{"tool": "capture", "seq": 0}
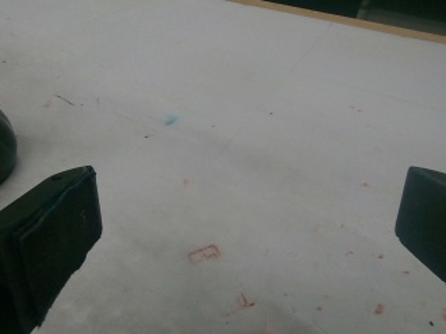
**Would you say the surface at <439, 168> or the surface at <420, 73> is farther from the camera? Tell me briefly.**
The surface at <420, 73> is further away.

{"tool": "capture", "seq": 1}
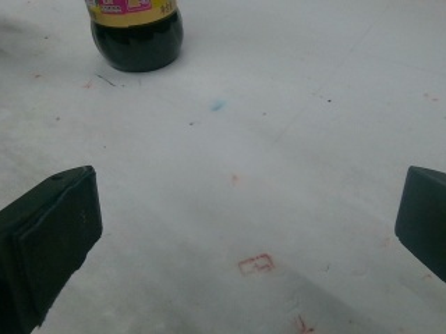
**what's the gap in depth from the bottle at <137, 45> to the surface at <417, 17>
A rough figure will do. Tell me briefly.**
Around 0.08 m deeper.

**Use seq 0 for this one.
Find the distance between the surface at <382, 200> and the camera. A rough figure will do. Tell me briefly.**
About 0.17 m from the camera.

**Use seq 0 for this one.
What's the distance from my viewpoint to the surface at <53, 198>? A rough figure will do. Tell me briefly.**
Somewhere near 0.07 m.

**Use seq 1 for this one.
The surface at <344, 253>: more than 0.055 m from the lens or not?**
yes

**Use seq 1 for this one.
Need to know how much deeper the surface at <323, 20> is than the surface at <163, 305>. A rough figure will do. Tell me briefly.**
It's 0.16 m deeper.

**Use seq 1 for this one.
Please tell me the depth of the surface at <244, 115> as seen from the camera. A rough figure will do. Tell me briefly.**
Roughly 0.19 m.

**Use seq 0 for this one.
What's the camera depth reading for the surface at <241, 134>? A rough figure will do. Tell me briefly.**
Its depth is about 0.21 m.

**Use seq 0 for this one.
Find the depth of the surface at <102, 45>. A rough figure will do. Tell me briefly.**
The camera is 0.30 m from the surface at <102, 45>.

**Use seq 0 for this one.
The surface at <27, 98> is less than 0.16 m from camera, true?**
no

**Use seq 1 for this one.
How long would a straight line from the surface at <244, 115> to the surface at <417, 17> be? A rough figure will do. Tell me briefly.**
They're about 0.22 m apart.

